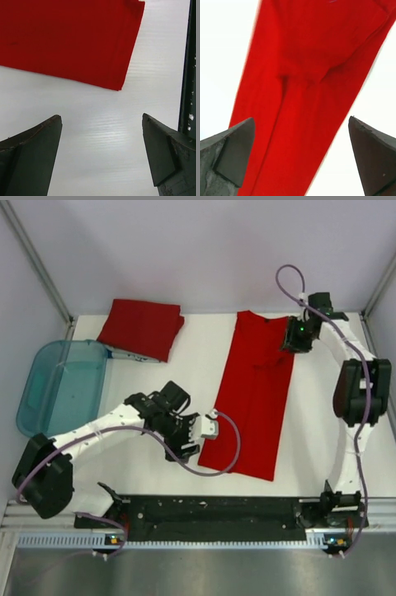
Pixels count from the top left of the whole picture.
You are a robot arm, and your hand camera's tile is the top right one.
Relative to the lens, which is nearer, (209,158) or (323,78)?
(209,158)

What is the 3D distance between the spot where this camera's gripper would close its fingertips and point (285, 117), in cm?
17.5

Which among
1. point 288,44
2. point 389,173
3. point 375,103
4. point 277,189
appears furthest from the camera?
point 277,189

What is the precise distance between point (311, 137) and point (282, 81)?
12.2 cm

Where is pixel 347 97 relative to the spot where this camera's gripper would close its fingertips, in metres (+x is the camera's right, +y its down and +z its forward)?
(0.079, -0.022, 0.117)

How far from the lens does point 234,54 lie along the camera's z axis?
1.161ft

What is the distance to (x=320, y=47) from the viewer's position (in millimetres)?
265

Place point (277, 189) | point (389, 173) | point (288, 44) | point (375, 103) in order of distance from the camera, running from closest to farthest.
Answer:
1. point (389, 173)
2. point (375, 103)
3. point (288, 44)
4. point (277, 189)

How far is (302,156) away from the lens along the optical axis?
0.317 meters

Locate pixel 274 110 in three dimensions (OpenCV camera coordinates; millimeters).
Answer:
(-46, 25, 325)

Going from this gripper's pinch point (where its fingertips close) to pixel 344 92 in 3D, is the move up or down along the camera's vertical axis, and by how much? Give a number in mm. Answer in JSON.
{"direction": "up", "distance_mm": 31}

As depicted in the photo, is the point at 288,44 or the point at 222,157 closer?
the point at 222,157

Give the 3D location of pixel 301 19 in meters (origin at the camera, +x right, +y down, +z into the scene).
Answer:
(0.006, -0.134, 0.273)

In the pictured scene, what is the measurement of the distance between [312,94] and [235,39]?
206 mm

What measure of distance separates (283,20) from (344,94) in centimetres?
17.2

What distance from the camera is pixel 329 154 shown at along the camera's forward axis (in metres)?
0.297

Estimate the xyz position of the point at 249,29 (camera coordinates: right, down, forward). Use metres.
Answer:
(-0.099, -0.140, 0.329)

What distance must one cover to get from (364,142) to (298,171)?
9.91 inches

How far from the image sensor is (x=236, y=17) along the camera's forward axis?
33.8 cm

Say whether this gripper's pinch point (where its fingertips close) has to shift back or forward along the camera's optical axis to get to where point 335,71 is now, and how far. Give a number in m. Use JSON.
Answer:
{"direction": "forward", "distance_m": 0.119}

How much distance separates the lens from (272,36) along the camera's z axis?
1.004 feet

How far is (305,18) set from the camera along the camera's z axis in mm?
270

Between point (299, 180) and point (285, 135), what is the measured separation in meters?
0.099

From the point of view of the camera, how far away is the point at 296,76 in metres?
0.294

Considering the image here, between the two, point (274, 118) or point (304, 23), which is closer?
point (304, 23)

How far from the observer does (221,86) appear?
15.19 inches

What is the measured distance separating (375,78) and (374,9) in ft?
0.328
